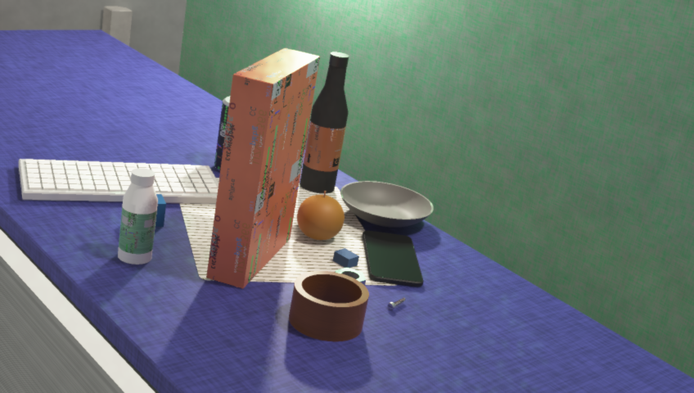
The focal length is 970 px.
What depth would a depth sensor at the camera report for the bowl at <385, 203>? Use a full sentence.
The distance between the camera and the bowl at <385, 203> comes out to 1.62 m.
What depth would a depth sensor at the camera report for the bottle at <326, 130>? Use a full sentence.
The distance between the camera and the bottle at <326, 130> comes out to 1.59 m.
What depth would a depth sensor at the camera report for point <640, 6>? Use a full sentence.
The distance between the camera and point <640, 6> comes out to 1.52 m.
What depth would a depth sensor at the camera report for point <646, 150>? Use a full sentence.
The distance between the camera and point <646, 150> comes out to 1.54 m.
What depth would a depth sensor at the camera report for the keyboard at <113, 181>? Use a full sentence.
The distance between the camera and the keyboard at <113, 181> comes out to 1.48 m.
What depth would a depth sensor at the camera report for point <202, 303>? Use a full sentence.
The distance between the camera and point <202, 303> comes out to 1.22 m.
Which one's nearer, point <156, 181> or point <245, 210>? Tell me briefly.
Depth-wise, of point <156, 181> and point <245, 210>, the nearer is point <245, 210>.
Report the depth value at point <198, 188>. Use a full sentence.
In this image, the depth of point <198, 188> is roughly 1.51 m.
